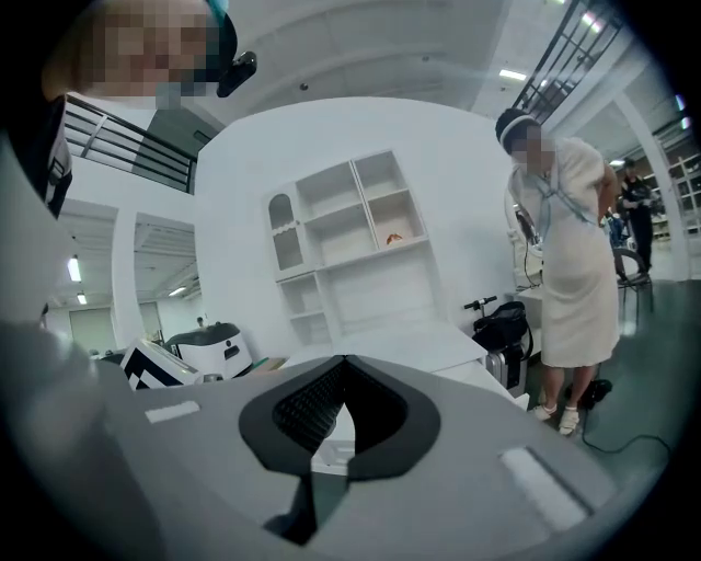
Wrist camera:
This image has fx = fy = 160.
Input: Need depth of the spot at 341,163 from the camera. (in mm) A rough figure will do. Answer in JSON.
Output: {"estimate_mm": 940}
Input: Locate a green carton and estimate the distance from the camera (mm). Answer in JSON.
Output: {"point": null, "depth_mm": null}
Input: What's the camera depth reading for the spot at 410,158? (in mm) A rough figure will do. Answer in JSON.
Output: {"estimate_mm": 1078}
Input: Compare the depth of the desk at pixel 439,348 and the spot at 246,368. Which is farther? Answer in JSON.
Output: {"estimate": "spot at 246,368"}
